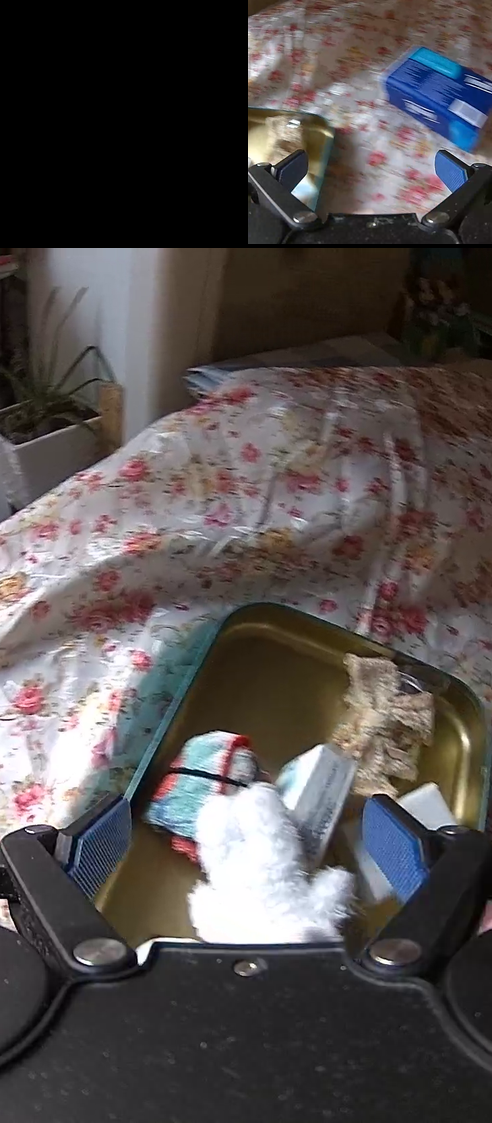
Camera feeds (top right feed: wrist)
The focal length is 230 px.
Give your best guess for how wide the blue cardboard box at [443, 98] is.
0.10 meters
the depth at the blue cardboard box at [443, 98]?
0.27 meters
